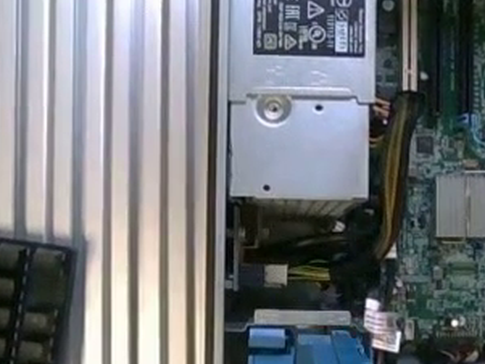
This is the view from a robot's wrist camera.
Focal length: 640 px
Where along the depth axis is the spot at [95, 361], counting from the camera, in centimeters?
44.2 cm

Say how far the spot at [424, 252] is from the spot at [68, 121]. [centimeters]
26.2 cm

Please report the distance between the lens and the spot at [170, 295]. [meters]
0.445 m

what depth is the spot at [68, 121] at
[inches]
18.2 in

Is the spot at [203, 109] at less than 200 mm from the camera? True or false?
False

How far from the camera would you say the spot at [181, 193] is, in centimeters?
45.3 cm

